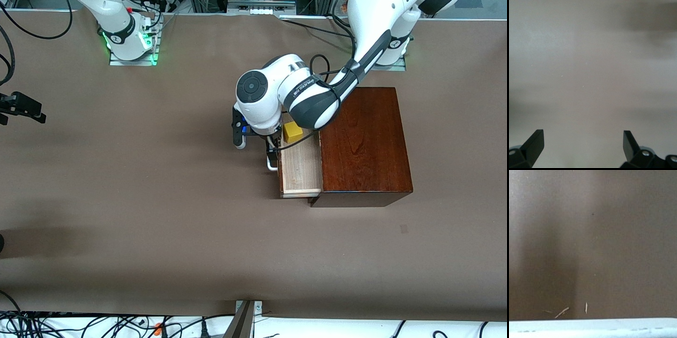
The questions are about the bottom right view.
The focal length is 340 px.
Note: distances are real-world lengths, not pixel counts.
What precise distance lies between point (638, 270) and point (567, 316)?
79 millimetres

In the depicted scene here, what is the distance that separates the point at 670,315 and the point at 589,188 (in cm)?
14.5

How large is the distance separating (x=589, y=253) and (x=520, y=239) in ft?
0.20

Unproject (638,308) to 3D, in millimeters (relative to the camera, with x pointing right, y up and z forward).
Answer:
(43, -52, 320)

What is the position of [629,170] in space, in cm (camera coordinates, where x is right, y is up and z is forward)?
(3.1, 7.0, 28.4)

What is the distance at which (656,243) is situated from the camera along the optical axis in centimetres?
30.5

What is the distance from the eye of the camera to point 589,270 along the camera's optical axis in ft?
1.00

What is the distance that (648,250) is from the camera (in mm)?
306

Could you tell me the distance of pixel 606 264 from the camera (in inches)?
11.98

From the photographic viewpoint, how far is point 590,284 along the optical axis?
1.010 ft

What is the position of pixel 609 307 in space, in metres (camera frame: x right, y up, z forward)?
(0.015, -0.050, 0.316)

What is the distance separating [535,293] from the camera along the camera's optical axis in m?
0.30

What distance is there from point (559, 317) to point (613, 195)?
0.12 m

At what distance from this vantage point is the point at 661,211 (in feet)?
0.97

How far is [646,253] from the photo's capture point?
306 millimetres

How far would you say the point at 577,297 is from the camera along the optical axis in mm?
310
